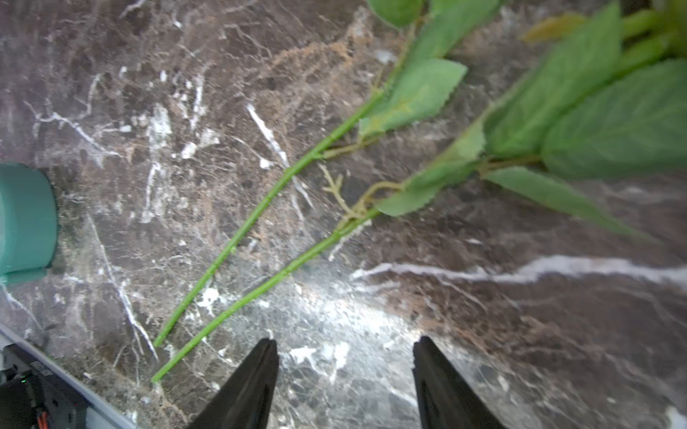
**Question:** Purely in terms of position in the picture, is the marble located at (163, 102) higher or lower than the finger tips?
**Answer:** higher

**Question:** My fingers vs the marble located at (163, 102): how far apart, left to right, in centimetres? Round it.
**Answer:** left by 16 cm

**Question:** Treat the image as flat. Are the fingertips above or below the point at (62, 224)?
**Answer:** below

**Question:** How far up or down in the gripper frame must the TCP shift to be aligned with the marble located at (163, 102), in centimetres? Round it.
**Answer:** up by 8 cm

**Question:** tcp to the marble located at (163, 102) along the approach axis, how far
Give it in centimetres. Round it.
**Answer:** 16 cm

